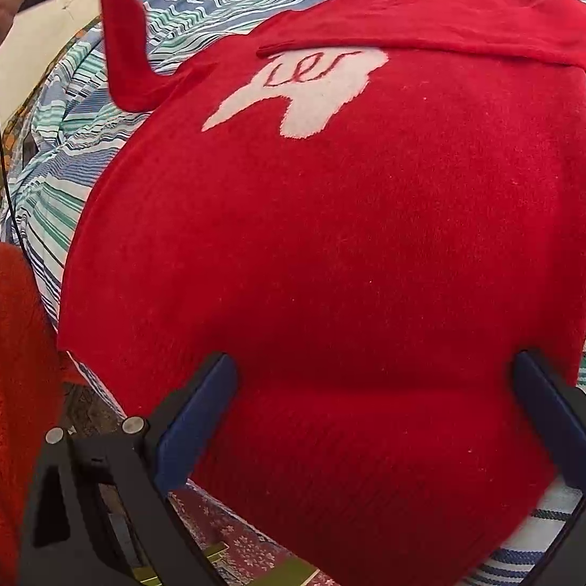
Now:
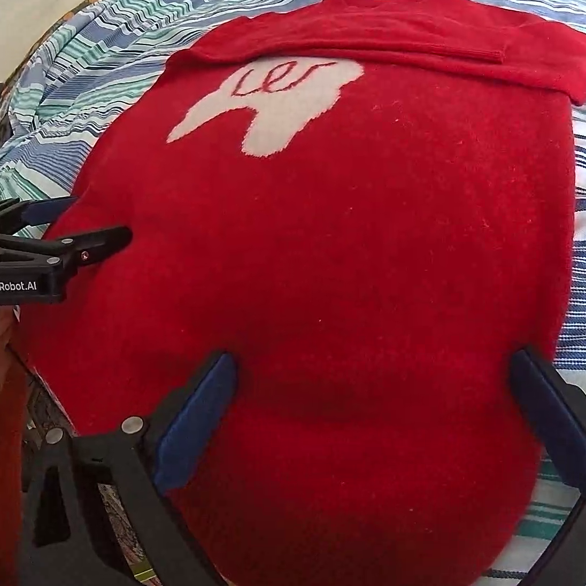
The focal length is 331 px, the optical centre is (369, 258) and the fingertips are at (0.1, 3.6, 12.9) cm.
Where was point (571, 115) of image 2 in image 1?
out of view
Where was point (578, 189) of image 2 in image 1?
out of view
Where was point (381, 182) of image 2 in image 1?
[408, 156]
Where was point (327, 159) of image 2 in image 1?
[363, 137]
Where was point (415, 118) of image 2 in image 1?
[441, 96]
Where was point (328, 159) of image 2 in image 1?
[364, 136]
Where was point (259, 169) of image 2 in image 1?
[295, 149]
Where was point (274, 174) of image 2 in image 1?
[313, 153]
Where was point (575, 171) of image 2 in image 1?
out of view
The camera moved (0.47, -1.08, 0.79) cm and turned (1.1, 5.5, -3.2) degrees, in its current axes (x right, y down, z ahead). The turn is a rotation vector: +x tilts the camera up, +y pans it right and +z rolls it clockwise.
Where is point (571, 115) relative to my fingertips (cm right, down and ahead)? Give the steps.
Match in image 1: out of view, so can't triangulate
Depth by eye ≈ 14.4 cm
Right of the camera ≈ 11.1 cm
Down from the camera ≈ -7.8 cm
From the fingertips = (right, down, depth) - fingertips = (11.1, -7.8, 14.4) - (0.1, 3.6, 12.9) = (11.0, -11.4, 1.5) cm
Between the fingers? no
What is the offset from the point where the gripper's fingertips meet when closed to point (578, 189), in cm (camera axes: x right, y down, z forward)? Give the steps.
Match in image 1: out of view, so can't triangulate
Depth by eye ≈ 12.0 cm
Right of the camera ≈ 9.0 cm
Down from the camera ≈ -3.0 cm
From the fingertips = (right, down, depth) - fingertips = (9.0, -3.0, 12.0) - (0.1, 3.6, 12.9) = (8.9, -6.6, -0.9) cm
Between the fingers? no
